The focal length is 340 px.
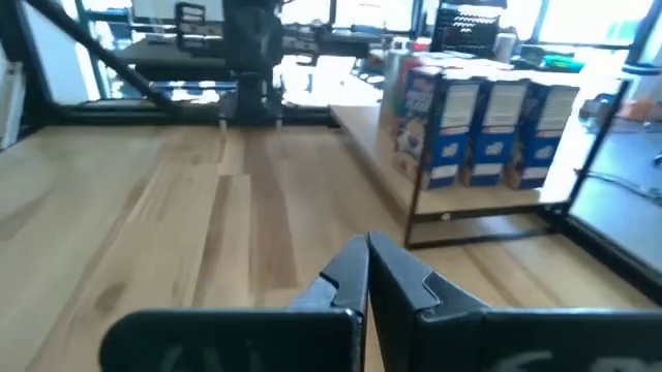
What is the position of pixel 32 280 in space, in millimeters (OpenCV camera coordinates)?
(-255, 79, 278)

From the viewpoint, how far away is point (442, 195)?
36.6cm

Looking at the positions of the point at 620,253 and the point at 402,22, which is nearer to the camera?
the point at 620,253

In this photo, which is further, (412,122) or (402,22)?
(402,22)

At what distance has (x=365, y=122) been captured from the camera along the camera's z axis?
59.4 centimetres

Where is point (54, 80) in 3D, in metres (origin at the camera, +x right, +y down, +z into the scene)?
(-0.513, -0.192, 0.601)

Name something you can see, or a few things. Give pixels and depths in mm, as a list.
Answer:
- blue file side-on (486, 119): 350 mm

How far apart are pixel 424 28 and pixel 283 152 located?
3250mm

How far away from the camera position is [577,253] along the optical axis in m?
0.36

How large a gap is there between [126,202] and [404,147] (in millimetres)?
335

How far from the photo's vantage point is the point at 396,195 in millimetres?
371

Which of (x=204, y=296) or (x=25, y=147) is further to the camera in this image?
(x=25, y=147)

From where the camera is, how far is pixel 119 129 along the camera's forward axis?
23.76 inches

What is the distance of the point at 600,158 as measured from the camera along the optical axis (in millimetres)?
3007

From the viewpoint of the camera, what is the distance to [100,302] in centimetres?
26.4

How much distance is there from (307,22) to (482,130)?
263 mm

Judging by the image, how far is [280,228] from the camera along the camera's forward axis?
36.9 centimetres

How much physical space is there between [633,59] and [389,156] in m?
5.20
